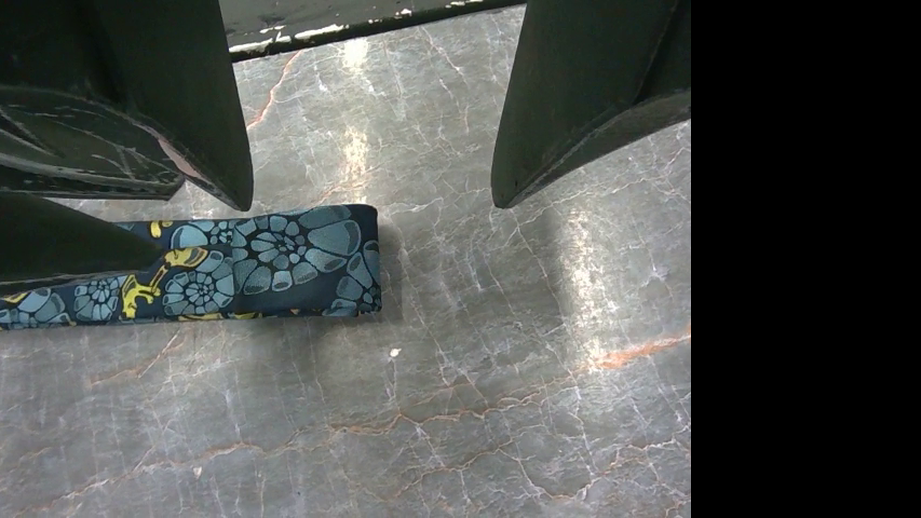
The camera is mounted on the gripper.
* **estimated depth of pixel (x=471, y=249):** 7.8 in.
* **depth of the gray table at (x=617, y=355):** 6.8 in.
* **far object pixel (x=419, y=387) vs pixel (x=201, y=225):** Pixel (x=201, y=225).
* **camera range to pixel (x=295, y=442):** 8.0 in.
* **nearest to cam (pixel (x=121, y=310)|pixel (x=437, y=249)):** Pixel (x=437, y=249).
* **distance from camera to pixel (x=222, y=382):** 8.7 in.
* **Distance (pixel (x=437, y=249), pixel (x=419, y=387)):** 2.3 in.
